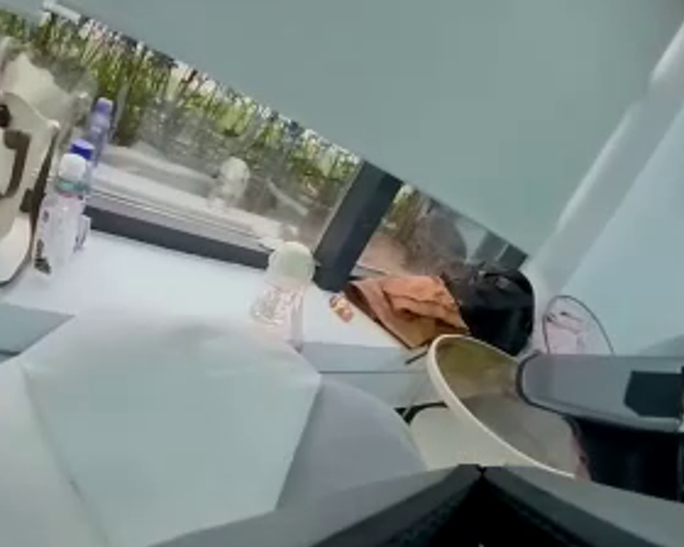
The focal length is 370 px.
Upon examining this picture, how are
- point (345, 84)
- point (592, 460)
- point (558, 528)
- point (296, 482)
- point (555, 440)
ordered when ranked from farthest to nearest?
point (555, 440), point (345, 84), point (296, 482), point (592, 460), point (558, 528)

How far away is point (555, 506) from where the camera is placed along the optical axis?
6.8 centimetres

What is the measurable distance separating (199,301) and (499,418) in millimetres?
1054

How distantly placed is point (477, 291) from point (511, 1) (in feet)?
3.17

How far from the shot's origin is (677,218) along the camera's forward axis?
1746 millimetres

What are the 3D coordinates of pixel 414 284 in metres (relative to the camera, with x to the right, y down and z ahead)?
(0.234, 0.036, 1.221)

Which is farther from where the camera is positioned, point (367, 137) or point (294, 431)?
point (367, 137)

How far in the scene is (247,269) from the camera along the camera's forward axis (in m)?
1.03

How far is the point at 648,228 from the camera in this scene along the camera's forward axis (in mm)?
1639

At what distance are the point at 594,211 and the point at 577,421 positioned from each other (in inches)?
63.78

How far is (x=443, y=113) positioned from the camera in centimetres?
92.7

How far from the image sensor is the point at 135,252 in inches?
32.80

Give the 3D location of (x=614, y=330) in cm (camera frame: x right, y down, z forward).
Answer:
(177.2, 39.1, 197.5)

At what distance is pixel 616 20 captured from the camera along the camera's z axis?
0.95m

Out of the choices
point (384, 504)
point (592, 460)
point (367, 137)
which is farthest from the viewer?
point (367, 137)

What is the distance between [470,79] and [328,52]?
0.41 metres

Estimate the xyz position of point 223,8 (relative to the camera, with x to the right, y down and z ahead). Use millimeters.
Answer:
(-241, -464, 616)

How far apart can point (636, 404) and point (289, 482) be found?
63.9cm

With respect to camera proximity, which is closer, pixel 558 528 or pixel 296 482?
pixel 558 528

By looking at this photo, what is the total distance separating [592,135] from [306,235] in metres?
1.23

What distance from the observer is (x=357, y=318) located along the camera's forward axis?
43.01 inches

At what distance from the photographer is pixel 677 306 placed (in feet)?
5.49

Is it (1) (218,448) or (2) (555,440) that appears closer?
(1) (218,448)
